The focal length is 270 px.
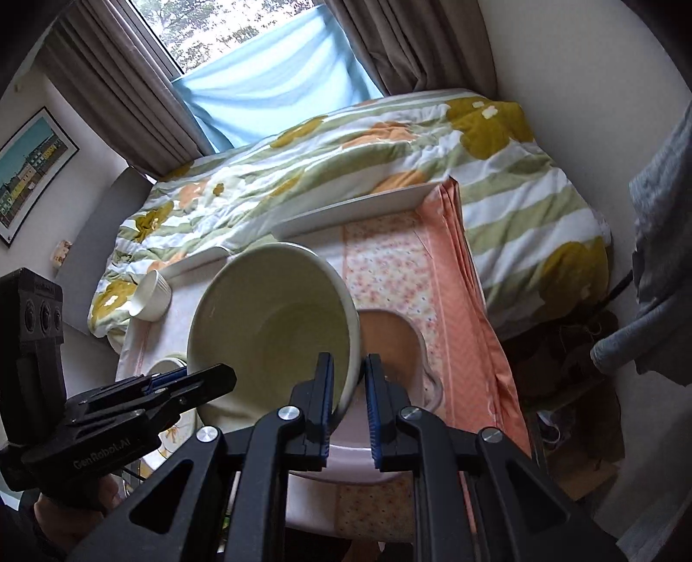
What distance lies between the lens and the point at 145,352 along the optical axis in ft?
1.392

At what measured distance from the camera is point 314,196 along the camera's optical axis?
706 millimetres

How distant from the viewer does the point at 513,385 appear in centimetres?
17.3

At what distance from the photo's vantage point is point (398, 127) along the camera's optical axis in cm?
76.9

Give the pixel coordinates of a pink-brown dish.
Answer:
[392, 346]

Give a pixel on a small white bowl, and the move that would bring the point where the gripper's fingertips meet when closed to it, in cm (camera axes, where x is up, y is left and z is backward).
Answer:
(152, 294), offset (3.6, 38.0, -28.8)

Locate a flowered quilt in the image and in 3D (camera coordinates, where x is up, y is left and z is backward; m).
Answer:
(346, 156), at (0.388, 0.001, -0.678)

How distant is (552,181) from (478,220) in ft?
0.787

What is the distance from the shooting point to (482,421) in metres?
0.195

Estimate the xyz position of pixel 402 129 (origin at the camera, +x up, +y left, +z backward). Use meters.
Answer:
(0.546, -0.185, -0.749)

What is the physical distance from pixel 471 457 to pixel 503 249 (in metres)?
0.481

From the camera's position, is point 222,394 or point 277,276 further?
point 277,276

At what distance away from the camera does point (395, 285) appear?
297 mm

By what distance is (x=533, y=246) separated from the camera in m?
0.418

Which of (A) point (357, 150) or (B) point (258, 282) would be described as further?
(A) point (357, 150)

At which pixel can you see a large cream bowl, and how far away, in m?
(273,324), 0.170 m

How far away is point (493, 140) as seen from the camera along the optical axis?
20.85 inches

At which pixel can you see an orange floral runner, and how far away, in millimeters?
(389, 268), 311 millimeters

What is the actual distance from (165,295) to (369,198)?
432mm

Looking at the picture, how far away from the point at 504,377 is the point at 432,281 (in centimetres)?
13.5

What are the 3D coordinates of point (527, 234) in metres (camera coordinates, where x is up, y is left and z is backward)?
(0.118, -0.357, -0.429)

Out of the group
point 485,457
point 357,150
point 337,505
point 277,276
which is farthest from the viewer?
point 357,150
